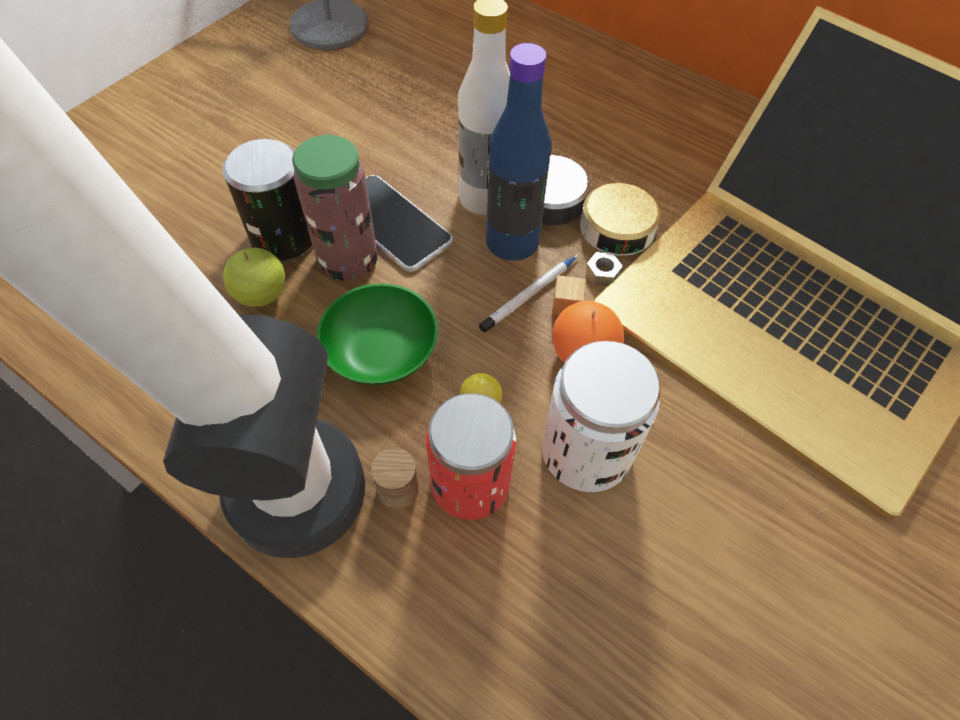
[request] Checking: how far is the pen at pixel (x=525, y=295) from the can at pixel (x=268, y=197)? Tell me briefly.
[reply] Approximately 27.4 cm.
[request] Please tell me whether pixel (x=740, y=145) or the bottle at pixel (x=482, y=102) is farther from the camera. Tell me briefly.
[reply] Pixel (x=740, y=145), by depth.
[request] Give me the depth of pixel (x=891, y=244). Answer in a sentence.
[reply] The depth is 71.2 cm.
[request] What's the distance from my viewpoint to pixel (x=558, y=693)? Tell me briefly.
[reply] Roughly 52.9 cm.
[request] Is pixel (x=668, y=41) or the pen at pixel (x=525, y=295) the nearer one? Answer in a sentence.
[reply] That would be the pen at pixel (x=525, y=295).
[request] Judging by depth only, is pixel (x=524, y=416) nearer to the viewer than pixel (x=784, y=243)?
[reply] yes
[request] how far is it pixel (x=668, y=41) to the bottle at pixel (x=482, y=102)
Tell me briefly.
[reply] Just about 41.1 cm.
